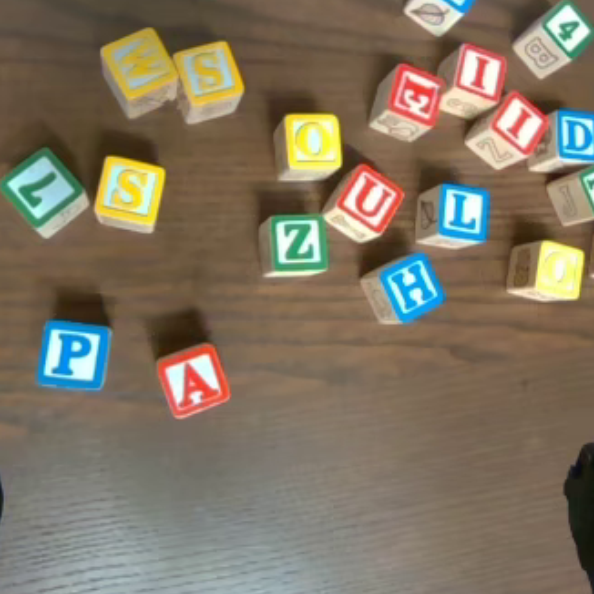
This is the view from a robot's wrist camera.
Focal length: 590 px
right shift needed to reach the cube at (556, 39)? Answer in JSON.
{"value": true}

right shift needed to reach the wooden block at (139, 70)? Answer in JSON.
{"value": false}

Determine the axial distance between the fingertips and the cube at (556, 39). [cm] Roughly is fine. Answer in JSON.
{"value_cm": 31}

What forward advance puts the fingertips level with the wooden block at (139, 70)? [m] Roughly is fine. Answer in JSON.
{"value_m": 0.24}

